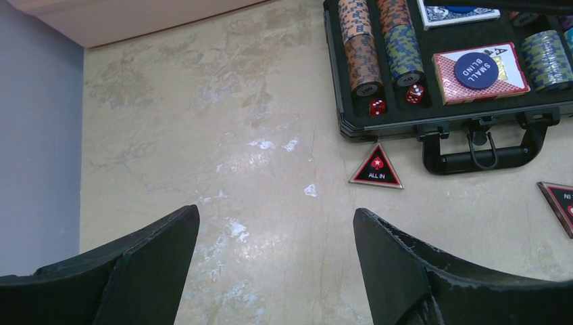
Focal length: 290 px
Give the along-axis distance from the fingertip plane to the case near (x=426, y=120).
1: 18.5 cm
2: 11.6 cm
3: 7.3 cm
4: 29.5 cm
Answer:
1
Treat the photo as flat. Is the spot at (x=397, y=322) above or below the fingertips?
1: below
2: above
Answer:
1
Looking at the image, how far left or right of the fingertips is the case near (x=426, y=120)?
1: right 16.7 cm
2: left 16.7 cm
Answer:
1
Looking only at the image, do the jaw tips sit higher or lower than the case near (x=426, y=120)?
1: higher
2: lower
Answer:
2
